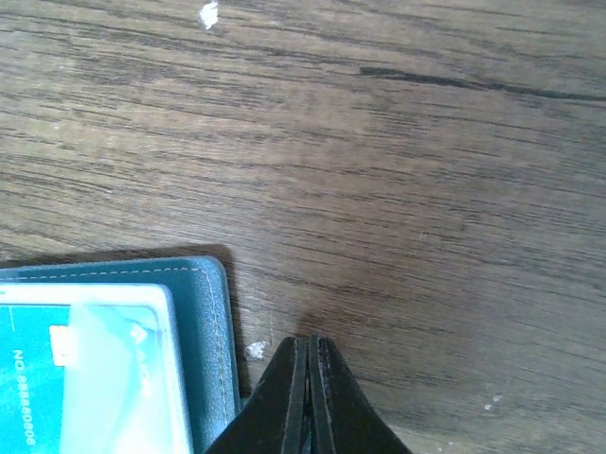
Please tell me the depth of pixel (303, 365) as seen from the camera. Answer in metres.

I'd say 0.080 metres.

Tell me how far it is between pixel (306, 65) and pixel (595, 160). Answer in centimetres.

Somewhere around 6.9 centimetres.

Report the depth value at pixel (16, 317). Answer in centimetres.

9.3 centimetres or so.

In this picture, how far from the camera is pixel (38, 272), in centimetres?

It's roughly 9.9 centimetres from the lens.

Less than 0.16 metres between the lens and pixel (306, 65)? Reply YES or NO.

YES

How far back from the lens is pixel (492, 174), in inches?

Estimated at 3.4 inches.

